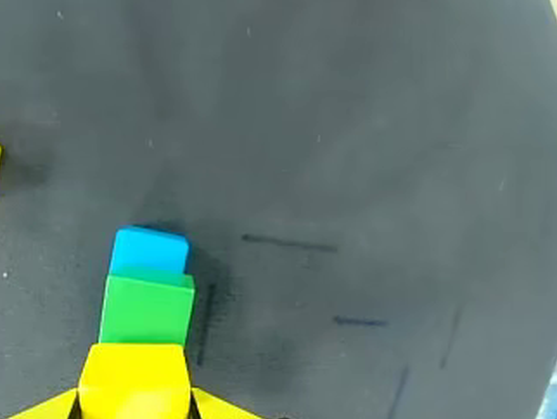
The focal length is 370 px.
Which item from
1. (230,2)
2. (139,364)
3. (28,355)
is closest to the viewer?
(139,364)

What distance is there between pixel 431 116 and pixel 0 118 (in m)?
0.247

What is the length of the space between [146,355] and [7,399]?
128mm

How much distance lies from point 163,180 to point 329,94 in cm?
10.1

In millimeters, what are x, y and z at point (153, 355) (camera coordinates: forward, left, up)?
(108, 40, -48)

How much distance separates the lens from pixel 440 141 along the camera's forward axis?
211 millimetres

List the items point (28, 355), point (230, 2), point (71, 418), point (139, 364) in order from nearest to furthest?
point (71, 418) < point (139, 364) < point (28, 355) < point (230, 2)

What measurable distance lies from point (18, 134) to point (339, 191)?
17.1cm

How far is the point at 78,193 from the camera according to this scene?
0.526ft

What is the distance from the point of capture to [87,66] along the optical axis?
162 mm

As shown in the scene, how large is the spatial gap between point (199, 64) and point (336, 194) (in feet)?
0.314

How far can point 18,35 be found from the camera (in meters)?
0.152

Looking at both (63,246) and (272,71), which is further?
(272,71)

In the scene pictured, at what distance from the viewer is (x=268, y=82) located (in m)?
0.185

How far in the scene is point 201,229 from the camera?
0.575 ft

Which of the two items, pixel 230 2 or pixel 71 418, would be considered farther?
pixel 230 2

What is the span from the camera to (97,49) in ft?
0.536

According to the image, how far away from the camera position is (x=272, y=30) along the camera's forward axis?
0.612 feet

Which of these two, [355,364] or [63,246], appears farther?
[355,364]

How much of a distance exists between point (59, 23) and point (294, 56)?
129mm

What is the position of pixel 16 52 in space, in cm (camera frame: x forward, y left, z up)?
(15.2, 13.3, 9.5)

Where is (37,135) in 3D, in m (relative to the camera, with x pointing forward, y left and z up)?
(0.155, 0.119, 0.042)

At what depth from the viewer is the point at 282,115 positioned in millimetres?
186
